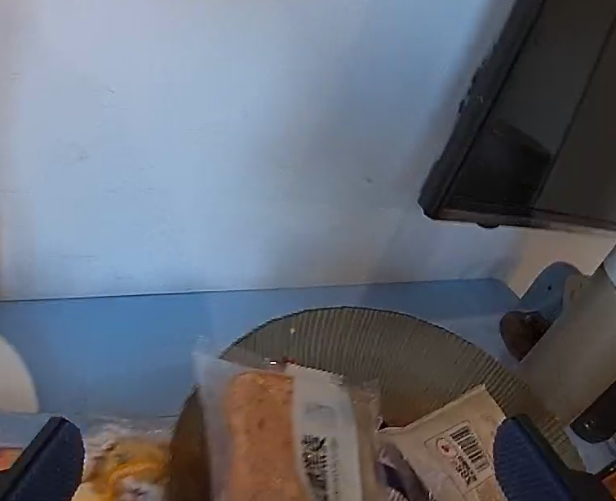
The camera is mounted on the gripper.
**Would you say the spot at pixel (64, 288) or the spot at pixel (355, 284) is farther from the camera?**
the spot at pixel (355, 284)

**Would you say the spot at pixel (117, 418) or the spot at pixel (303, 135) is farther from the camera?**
the spot at pixel (303, 135)

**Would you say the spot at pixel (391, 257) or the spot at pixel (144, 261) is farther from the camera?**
the spot at pixel (391, 257)

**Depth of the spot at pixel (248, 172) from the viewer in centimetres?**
around 34.6 cm

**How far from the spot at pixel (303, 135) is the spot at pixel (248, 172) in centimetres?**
around 4.6 cm

